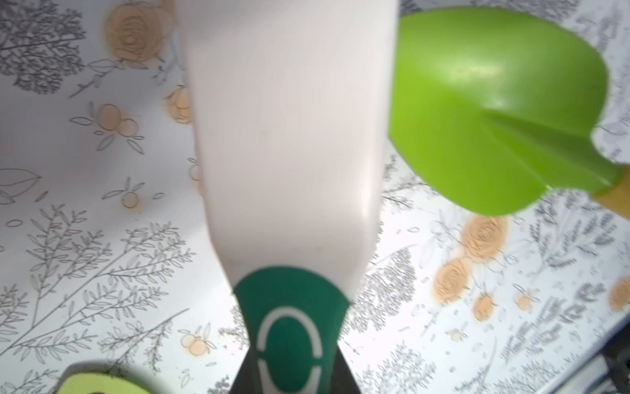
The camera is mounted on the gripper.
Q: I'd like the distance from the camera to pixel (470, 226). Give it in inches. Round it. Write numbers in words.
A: eight inches
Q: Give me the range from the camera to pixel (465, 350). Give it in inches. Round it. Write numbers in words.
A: nine inches
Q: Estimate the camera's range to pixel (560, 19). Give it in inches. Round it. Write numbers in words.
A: eight inches
